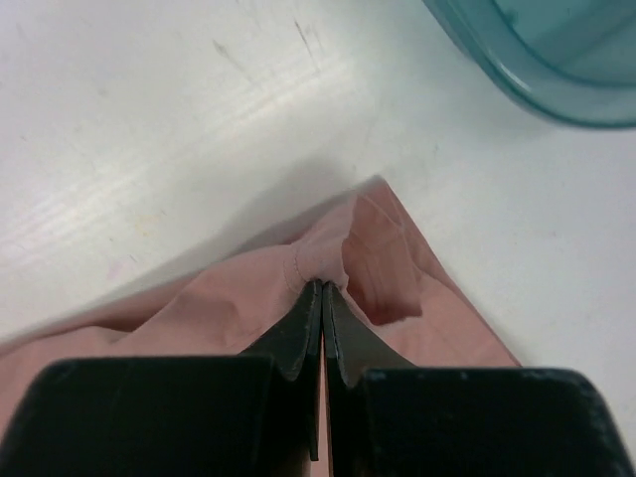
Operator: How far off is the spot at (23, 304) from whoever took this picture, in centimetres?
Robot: 23.2
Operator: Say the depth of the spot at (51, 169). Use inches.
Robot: 8.4
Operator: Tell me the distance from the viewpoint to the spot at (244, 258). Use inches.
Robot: 8.7
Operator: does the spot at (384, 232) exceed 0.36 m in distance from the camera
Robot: No
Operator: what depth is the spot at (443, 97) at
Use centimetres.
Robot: 21.9
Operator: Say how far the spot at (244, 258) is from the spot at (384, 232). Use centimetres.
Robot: 8.3
